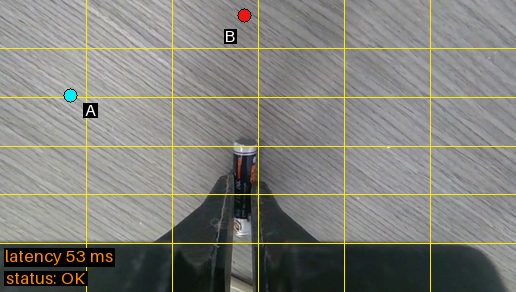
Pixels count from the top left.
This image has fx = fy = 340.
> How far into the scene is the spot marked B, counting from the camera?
5.2 inches
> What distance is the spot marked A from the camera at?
5.6 inches
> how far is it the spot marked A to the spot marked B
3.1 inches
